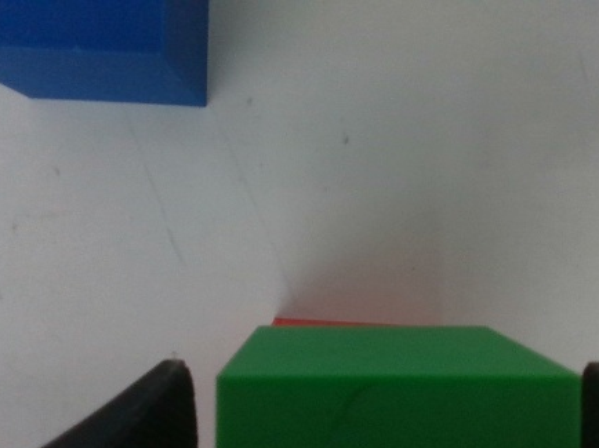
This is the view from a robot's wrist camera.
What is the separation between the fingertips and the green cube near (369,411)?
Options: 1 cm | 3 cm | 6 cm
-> 3 cm
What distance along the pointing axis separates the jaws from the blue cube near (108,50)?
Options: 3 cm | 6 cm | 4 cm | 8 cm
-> 3 cm
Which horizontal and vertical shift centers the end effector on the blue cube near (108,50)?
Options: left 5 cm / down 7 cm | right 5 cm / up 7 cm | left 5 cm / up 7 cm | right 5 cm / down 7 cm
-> left 5 cm / up 7 cm
